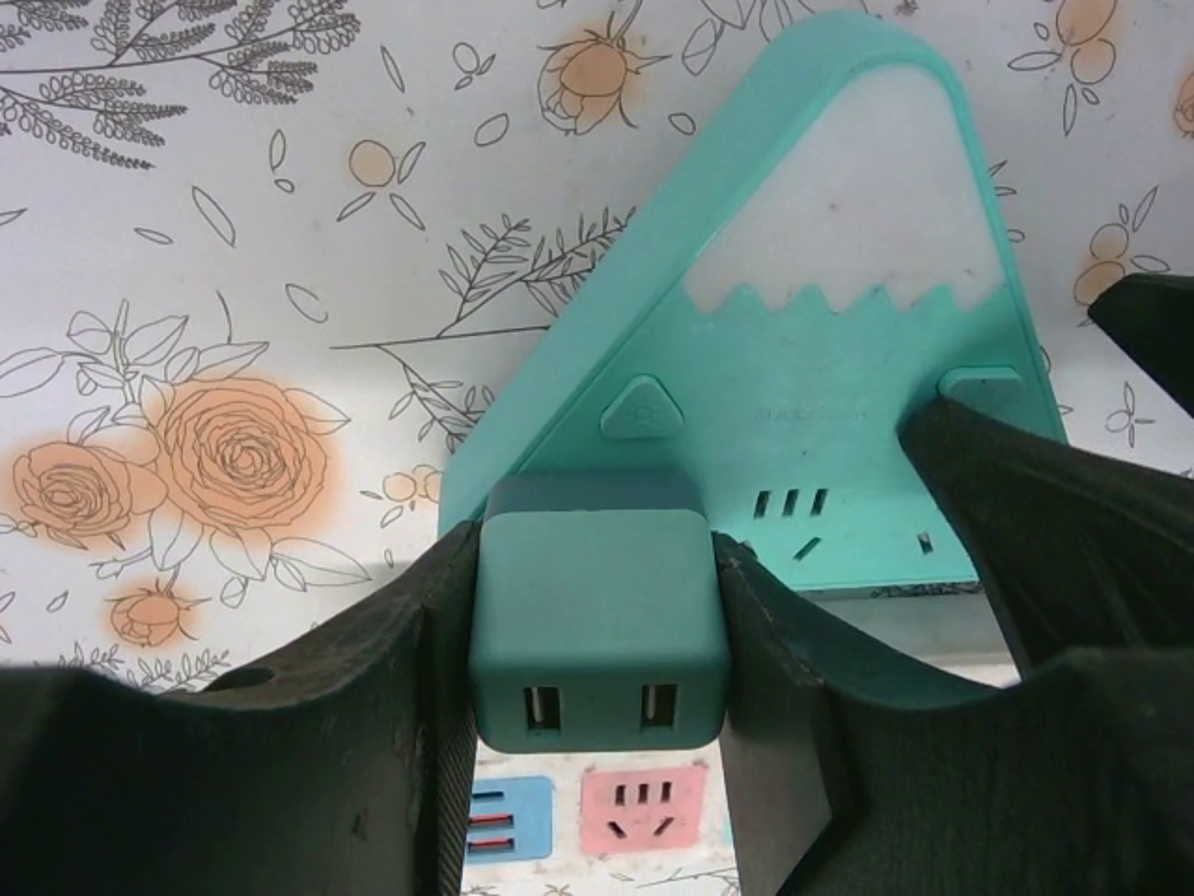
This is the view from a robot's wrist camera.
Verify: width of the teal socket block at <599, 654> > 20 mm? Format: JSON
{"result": true}
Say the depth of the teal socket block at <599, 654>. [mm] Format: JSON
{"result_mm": 109}
